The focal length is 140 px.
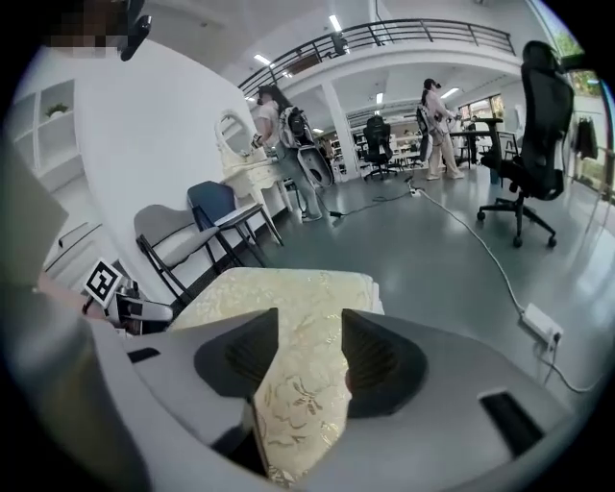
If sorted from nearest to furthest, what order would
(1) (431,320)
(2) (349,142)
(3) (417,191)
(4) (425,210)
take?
(1) (431,320)
(4) (425,210)
(3) (417,191)
(2) (349,142)

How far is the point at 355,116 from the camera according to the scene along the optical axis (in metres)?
3.03

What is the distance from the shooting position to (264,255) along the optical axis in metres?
1.32

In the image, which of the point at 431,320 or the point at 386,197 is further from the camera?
the point at 386,197

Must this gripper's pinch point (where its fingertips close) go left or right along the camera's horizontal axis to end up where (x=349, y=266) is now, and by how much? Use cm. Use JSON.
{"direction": "right", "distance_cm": 25.5}

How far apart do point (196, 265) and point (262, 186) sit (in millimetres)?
952

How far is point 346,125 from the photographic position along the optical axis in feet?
9.42

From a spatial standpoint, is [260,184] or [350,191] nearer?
[260,184]

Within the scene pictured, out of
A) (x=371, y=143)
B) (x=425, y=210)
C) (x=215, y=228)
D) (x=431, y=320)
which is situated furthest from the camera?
(x=371, y=143)

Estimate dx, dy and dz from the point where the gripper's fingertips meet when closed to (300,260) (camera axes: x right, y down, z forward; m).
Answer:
(-0.064, 0.095, 0.981)

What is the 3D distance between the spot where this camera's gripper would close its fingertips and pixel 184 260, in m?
0.85

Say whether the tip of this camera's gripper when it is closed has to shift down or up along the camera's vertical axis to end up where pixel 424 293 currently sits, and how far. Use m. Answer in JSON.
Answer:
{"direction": "down", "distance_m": 0.196}

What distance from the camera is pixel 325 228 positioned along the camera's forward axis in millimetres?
1455

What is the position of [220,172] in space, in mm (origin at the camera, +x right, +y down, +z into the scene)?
(-962, -743, 1339)

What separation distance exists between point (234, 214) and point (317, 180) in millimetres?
886

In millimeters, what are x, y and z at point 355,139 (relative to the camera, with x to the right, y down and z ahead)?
(1182, -2650, 3251)

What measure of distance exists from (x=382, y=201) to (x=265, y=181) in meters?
1.37

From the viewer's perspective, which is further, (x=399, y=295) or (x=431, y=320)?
(x=399, y=295)

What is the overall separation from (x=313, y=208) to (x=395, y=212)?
86.6cm

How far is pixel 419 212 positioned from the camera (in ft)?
3.82

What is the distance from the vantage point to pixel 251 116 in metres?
1.67

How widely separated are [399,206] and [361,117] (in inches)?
130.61

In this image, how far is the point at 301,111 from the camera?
114.2 centimetres

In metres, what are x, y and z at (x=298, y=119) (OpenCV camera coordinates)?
(-0.109, -1.164, 1.149)

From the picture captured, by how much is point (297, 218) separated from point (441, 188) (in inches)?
80.08

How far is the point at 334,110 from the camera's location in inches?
106.11

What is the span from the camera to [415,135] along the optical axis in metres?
2.54
